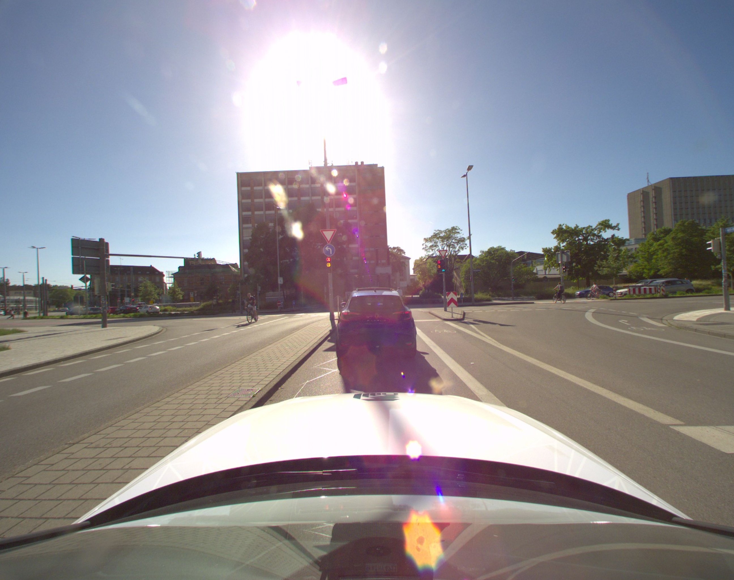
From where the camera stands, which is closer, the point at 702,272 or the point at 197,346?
the point at 197,346

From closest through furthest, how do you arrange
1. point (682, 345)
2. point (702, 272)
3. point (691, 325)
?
1. point (682, 345)
2. point (691, 325)
3. point (702, 272)

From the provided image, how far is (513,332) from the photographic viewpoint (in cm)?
946

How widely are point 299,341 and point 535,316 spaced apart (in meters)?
11.7

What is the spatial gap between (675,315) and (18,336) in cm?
3322

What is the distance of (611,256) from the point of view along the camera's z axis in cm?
3570

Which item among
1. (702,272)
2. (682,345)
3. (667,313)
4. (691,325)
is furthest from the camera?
(702,272)

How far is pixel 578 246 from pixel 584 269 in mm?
3617

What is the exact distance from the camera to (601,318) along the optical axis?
475 inches

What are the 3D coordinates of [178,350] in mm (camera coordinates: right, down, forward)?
(-5855, 1845, 8296)

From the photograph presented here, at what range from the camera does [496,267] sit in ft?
134

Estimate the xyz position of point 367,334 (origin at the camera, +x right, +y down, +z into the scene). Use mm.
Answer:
(-90, 968, 5791)

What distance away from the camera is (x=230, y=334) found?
1126 centimetres

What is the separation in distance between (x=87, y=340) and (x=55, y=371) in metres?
7.56

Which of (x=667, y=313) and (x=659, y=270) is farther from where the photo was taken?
(x=659, y=270)

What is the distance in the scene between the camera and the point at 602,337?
8.14m

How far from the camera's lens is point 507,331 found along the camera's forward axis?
9.53m

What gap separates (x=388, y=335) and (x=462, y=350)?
7.55ft

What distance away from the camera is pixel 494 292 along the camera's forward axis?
153ft

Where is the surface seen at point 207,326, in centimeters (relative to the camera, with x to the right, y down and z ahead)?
(-946, 216, 1580)

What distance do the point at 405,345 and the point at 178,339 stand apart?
32.2ft

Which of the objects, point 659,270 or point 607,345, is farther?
point 659,270

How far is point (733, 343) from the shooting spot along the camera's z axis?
685cm
